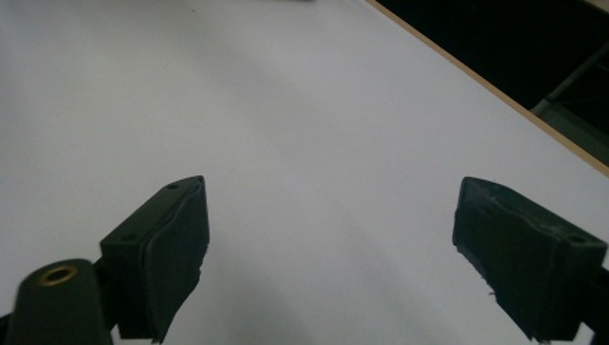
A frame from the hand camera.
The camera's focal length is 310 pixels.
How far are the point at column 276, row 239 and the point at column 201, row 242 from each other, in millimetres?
About 68 mm
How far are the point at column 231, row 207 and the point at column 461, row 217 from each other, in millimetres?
About 104 mm
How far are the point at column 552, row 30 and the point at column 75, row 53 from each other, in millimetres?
About 1652 mm
